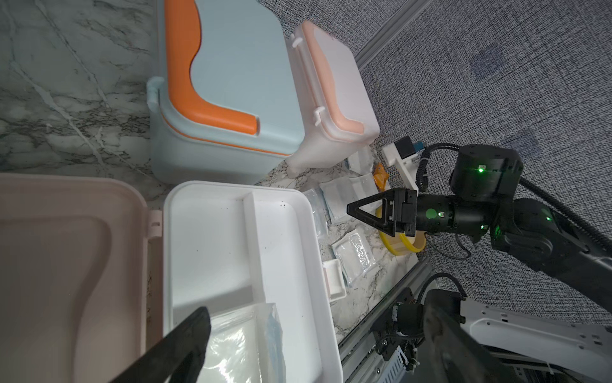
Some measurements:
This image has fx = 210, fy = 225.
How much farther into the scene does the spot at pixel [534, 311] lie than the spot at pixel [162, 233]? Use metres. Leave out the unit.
0.405
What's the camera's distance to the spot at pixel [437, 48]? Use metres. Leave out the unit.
0.662
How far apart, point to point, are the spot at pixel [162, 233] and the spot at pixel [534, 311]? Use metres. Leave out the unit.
0.858
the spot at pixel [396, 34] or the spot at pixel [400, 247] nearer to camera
spot at pixel [400, 247]
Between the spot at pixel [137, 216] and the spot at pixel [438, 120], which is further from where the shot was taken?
spot at pixel [438, 120]
